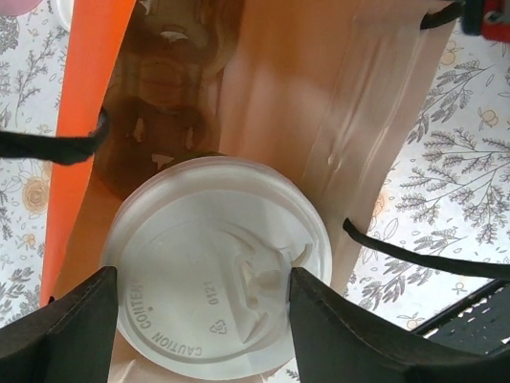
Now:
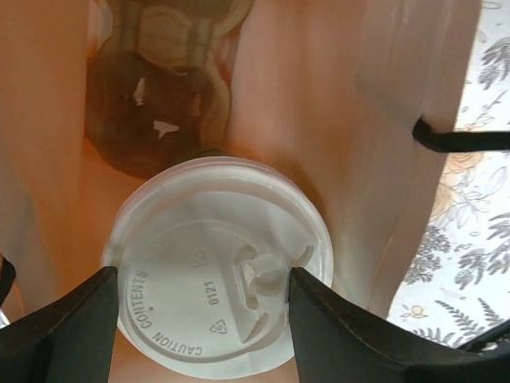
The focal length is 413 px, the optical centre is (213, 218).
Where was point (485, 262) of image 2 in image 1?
[381, 292]
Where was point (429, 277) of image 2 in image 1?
hidden
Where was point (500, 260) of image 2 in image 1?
[392, 291]
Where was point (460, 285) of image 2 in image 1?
hidden
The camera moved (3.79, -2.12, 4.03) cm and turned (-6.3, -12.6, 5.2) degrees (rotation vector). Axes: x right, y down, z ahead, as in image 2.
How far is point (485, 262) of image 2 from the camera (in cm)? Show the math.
In image 1: (381, 292)
Lens distortion: small
Corrected for the turn = (381, 292) rotated by (6.3, 12.6, -5.2) degrees = (501, 230)
Parallax in y = 230 - 262 = -32 px
Pixels from centre = 230 - 218 = 12 px
Depth = (focal length × move down - pixels from centre × move ahead) / parallax = (413 × (-2.12) - 12 × 4.03) / (-32) = (-875.56 - 48.36) / (-32) = -923.92 / (-32) = 28.9 cm
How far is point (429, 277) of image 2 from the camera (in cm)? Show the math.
In image 1: hidden, so can't triangulate
Estimated depth ≈ 31.3 cm
